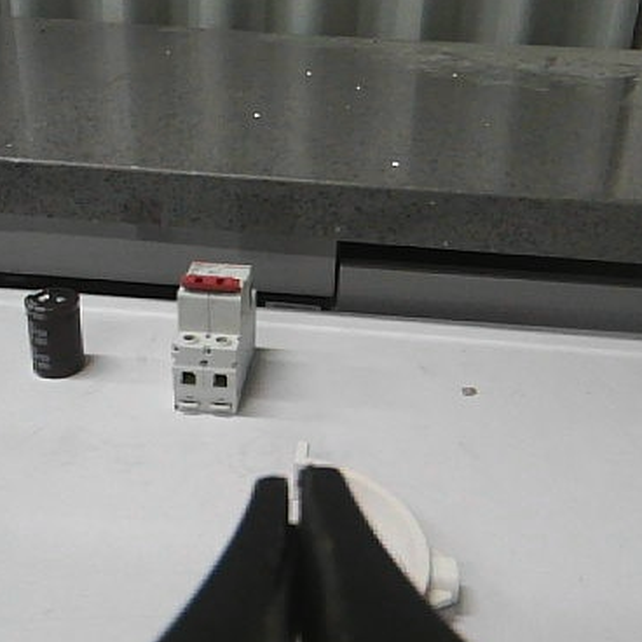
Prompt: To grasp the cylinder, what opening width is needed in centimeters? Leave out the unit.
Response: 3

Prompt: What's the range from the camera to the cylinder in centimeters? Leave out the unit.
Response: 49

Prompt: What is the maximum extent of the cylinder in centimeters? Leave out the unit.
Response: 5

